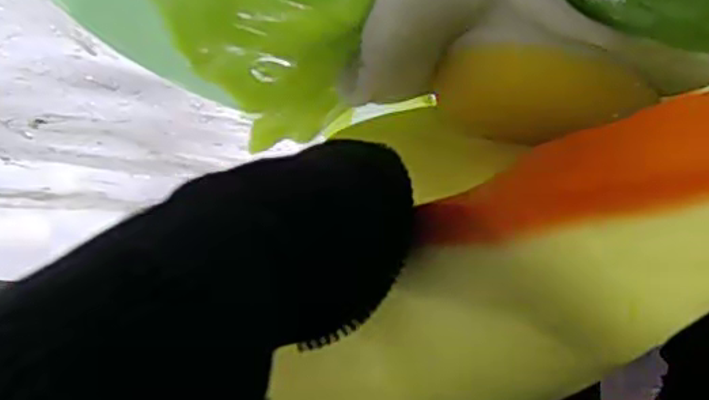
The camera's distance to point 599,255 comes out to 88 mm.
The camera's distance to point 444,274 comes out to 97 mm.
The camera's distance to point 518,249 comes out to 91 mm.
The camera's distance to point 27,226 comes out to 556 mm.
